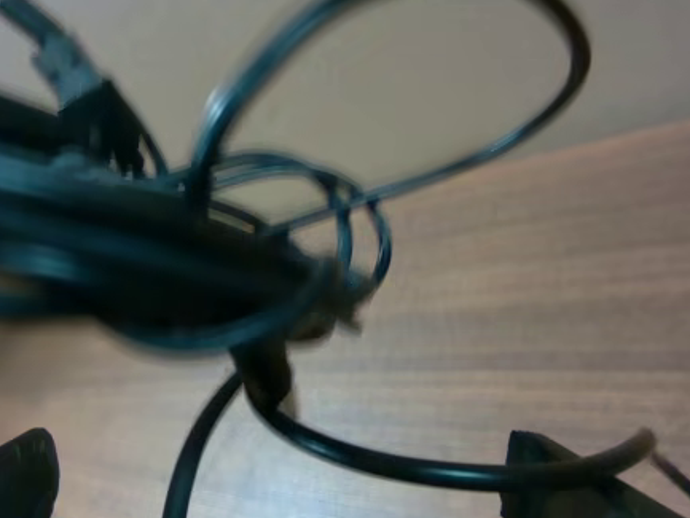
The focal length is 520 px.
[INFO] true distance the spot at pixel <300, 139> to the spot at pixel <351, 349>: 10 inches.
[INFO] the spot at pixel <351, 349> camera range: 15 inches.
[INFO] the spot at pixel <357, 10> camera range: 17 inches.
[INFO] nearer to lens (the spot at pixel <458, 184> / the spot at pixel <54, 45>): The spot at pixel <54, 45>.
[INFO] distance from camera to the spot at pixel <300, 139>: 22 inches.
